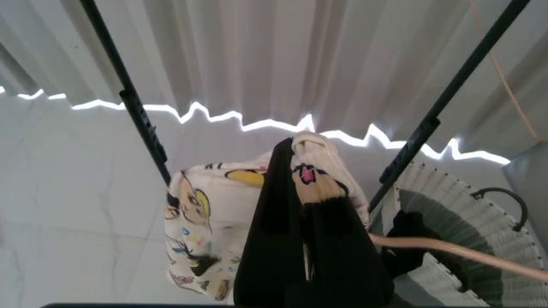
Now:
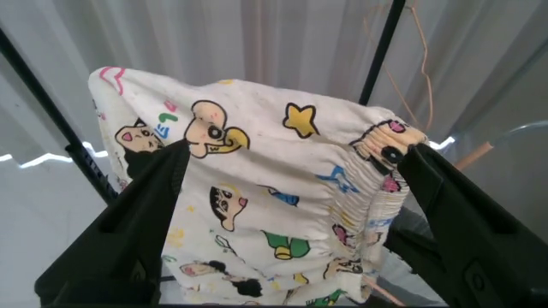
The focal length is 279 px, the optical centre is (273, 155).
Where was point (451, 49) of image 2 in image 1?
out of view
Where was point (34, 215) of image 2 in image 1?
[80, 156]
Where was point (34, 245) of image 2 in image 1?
[77, 184]
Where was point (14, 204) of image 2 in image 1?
[63, 143]
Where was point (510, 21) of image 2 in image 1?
out of view
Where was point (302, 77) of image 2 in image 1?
[369, 57]
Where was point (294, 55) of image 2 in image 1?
[366, 30]
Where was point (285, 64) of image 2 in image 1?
[353, 40]
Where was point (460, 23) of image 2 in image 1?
out of view
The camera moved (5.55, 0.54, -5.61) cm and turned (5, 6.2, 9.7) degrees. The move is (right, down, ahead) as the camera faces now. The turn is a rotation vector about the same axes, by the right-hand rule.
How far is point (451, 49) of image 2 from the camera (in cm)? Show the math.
Match in image 1: out of view, so can't triangulate
Depth by eye ≈ 101.8 cm
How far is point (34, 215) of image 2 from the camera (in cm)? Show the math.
Match in image 1: (80, 156)
Lens distortion: small
With the camera's turn undone = (80, 156) rotated by (-5, -6.2, -9.7) degrees = (35, 220)
Disparity in y = 220 - 215 = 5 px, too small to triangulate
Depth by eye ≈ 127.1 cm
